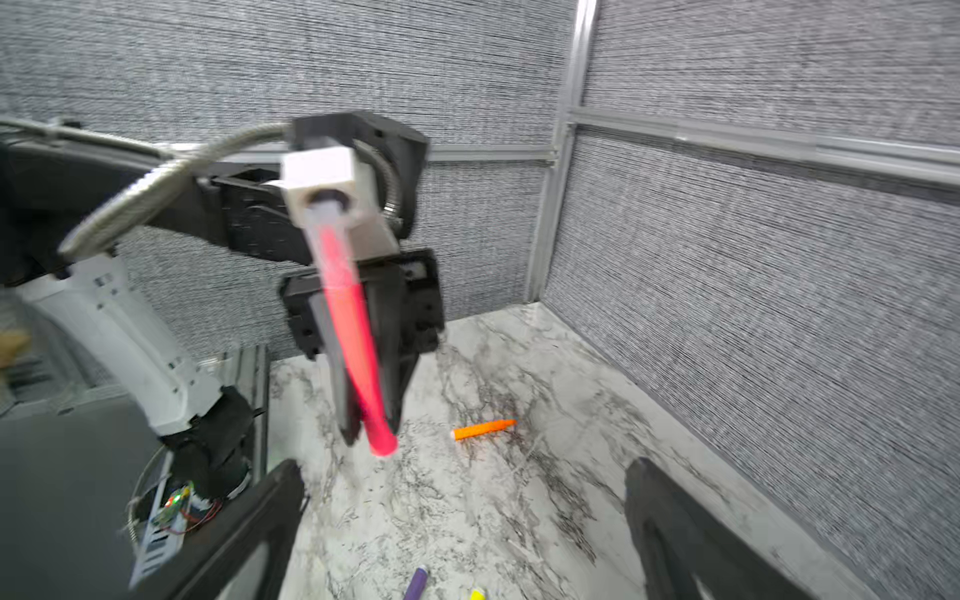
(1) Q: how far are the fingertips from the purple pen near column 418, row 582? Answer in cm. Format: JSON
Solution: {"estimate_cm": 41.0}
